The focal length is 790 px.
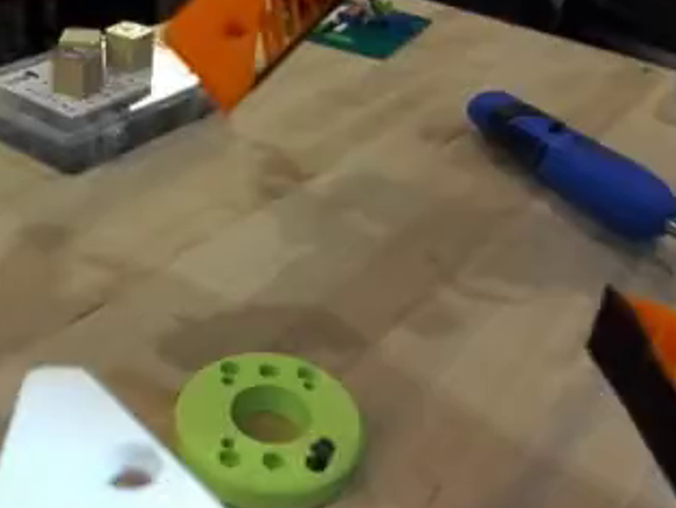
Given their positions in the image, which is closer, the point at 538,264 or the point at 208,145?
the point at 538,264

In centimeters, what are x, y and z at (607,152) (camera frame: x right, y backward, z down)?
(19.5, -61.0, -7.4)

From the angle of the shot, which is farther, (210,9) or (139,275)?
(139,275)

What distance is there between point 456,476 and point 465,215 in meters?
0.25

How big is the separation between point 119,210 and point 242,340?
0.15 m

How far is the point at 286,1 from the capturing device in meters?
0.31

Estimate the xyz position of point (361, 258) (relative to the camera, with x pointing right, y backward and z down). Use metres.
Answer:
(0.015, -0.525, 0.003)

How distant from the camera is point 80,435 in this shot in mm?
116

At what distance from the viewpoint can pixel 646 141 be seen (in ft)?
2.46

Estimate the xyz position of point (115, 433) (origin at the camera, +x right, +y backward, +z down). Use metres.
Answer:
(-0.034, -0.117, 0.028)

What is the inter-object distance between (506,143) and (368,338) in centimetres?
29.2

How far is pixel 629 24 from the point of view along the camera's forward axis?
2063 mm

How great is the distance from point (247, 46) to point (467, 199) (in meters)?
0.34

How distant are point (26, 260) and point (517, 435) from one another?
30.0 centimetres

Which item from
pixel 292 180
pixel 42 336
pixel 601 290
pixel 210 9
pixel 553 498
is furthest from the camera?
pixel 292 180

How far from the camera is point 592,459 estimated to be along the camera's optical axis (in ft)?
1.33

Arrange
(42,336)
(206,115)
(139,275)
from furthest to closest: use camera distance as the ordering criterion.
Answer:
1. (206,115)
2. (139,275)
3. (42,336)

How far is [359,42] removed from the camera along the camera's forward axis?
2.872ft

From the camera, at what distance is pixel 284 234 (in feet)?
1.75

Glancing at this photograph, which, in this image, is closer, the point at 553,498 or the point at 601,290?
the point at 553,498

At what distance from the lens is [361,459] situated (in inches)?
14.93

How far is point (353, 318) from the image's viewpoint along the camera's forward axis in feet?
1.54

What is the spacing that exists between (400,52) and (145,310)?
1.688 ft
